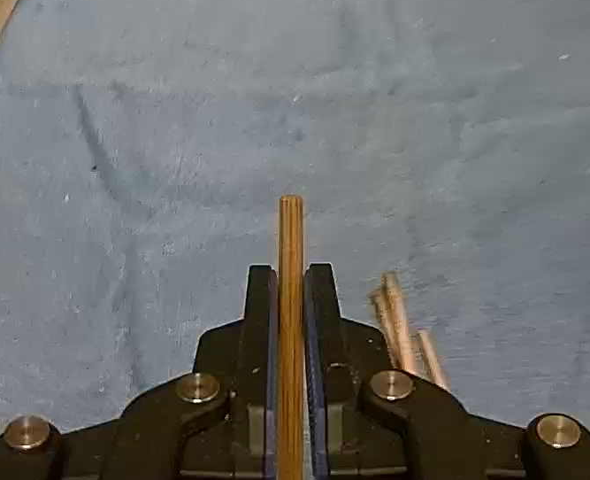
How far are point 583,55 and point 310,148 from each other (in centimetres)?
29.8

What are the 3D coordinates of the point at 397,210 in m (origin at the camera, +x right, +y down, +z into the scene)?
(0.063, -0.017, 0.333)

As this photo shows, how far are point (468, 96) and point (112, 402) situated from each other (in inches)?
12.63

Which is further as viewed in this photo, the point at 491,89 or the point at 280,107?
the point at 491,89

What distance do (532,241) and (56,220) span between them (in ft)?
0.97

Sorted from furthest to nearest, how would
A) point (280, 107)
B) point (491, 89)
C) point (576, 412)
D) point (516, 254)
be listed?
point (491, 89) > point (280, 107) > point (516, 254) > point (576, 412)

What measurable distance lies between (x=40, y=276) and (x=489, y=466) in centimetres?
27.1

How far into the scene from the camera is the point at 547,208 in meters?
0.35

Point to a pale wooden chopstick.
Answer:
[291,234]

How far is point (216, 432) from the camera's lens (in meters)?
0.08

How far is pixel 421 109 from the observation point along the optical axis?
377 millimetres

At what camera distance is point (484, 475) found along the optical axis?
0.07m

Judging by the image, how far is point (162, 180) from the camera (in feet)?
1.06

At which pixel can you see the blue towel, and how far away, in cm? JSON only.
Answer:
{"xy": [264, 83], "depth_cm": 37.1}

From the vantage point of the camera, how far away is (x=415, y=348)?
288mm

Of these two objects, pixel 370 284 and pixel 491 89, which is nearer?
pixel 370 284

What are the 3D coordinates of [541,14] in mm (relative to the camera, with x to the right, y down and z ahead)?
(246, -210, 460)

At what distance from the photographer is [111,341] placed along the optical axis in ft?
0.89

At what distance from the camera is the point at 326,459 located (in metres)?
0.07
